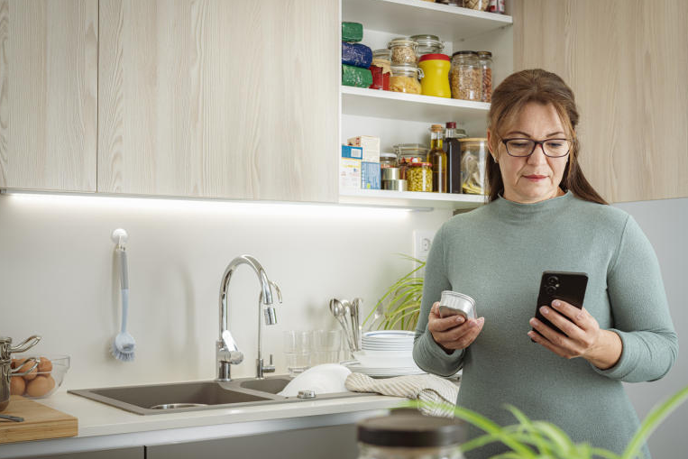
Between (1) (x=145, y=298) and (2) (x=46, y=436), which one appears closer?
(2) (x=46, y=436)

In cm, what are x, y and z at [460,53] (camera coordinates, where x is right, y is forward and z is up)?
(43, 282, 66)

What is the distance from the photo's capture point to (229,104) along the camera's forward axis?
2236 millimetres

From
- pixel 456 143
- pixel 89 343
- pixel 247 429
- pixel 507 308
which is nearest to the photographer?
pixel 507 308

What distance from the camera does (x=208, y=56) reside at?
7.25ft

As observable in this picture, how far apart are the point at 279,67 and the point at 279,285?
745mm

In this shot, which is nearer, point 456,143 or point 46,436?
point 46,436

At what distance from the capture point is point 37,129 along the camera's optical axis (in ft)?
6.50

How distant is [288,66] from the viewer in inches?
91.8

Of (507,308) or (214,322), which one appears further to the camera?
(214,322)

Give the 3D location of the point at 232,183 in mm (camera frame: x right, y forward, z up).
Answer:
(-328, 2232, 135)

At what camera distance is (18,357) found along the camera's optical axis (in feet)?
7.11

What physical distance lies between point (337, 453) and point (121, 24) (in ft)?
4.28

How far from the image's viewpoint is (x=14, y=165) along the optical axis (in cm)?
195

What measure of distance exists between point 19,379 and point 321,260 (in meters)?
1.08

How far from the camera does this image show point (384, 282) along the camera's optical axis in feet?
9.26

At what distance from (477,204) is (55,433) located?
1.70m

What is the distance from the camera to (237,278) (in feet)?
8.34

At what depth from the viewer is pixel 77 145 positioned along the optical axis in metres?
2.03

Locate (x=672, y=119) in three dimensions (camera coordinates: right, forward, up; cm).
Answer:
(90, 205, 30)

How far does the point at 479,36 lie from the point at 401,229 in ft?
2.71

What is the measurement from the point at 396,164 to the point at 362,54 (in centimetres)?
41

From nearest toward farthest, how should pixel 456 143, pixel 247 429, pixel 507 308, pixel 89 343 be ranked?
pixel 507 308 → pixel 247 429 → pixel 89 343 → pixel 456 143
